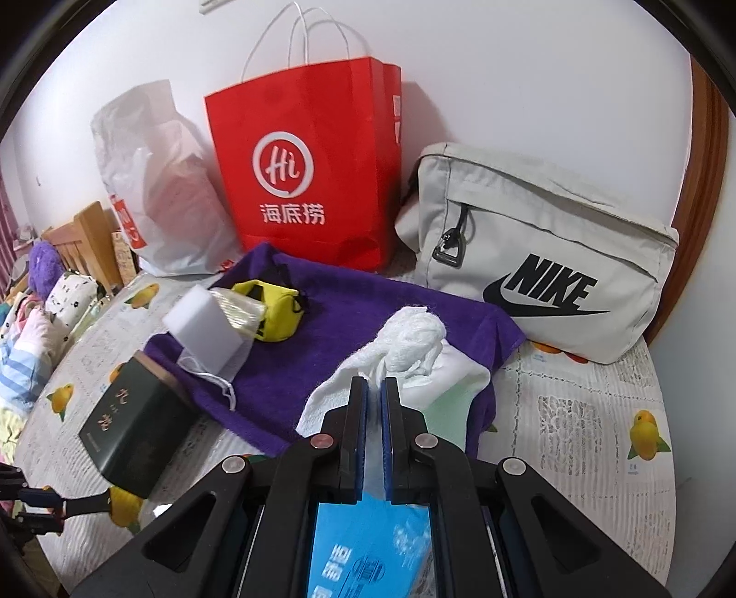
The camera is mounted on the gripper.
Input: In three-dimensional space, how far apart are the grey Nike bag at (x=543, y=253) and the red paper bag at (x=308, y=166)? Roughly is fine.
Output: About 262 mm.
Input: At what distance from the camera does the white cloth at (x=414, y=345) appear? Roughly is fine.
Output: About 119 mm.
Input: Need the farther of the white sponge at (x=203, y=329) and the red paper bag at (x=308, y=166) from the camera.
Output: The red paper bag.
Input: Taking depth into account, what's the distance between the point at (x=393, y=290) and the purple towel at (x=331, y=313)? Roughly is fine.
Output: About 75 mm.
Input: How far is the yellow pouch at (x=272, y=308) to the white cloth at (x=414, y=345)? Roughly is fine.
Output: About 206 mm.
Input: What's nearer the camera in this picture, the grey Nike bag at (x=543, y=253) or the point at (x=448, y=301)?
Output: The grey Nike bag at (x=543, y=253).
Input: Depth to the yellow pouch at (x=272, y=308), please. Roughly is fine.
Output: About 283 mm.
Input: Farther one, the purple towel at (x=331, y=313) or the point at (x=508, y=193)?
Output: The purple towel at (x=331, y=313).
